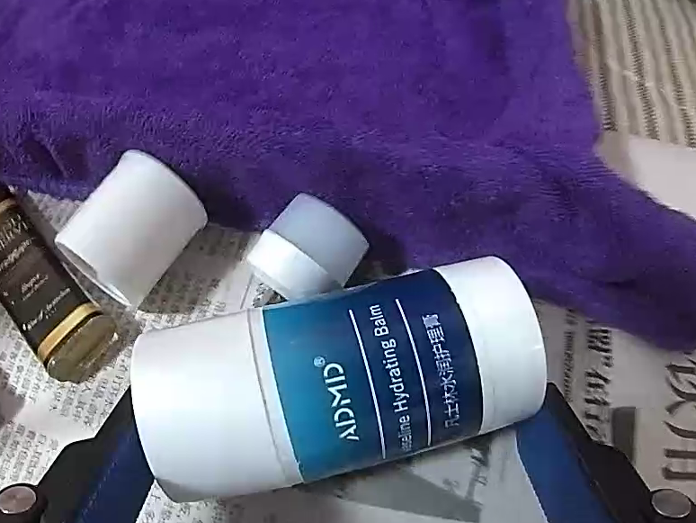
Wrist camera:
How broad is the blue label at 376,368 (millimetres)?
35 mm
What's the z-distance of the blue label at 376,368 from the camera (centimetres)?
9.2 cm
